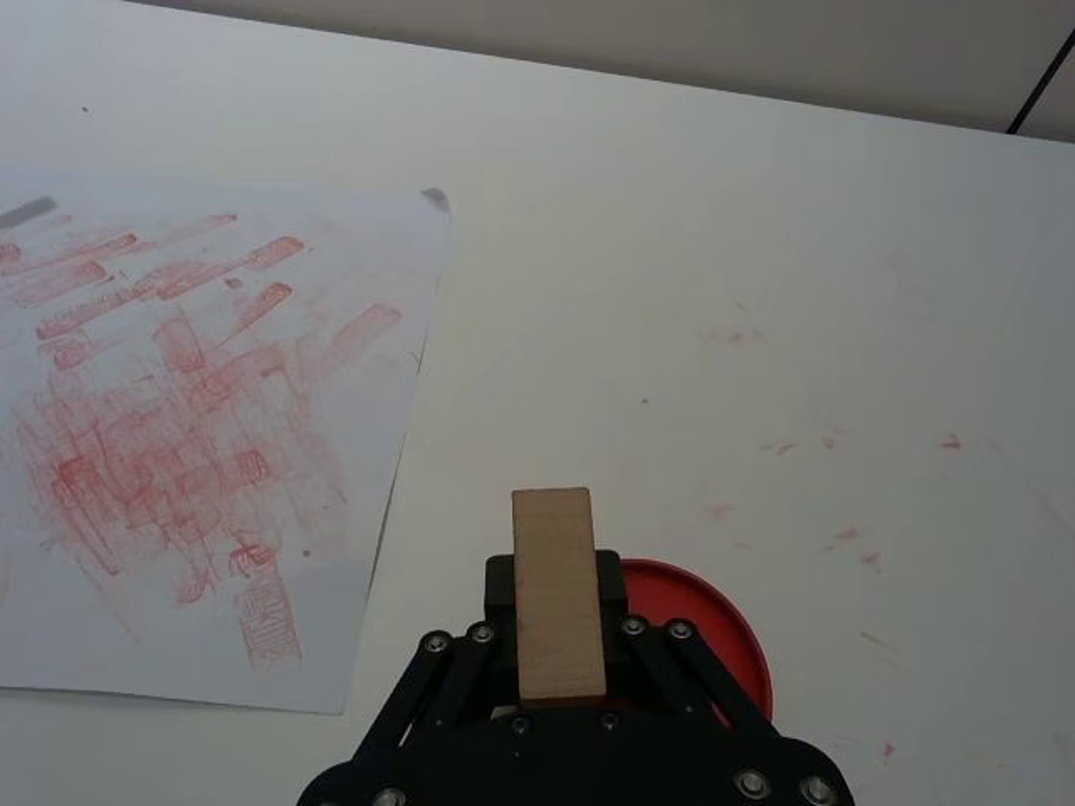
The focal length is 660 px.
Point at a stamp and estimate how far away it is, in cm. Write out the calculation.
Location: (553, 554)
Edges: (516, 597), (599, 593)
Apparent span = sqrt((599 - 516)^2 + (597 - 593)^2) = 83 px
Actual span: about 1.8 cm
Distance = focal length * actual span / apparent span = 660 * 1.8 / 83 = 14.3 cm
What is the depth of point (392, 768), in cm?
10.3
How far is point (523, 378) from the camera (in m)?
0.229
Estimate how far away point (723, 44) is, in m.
0.348
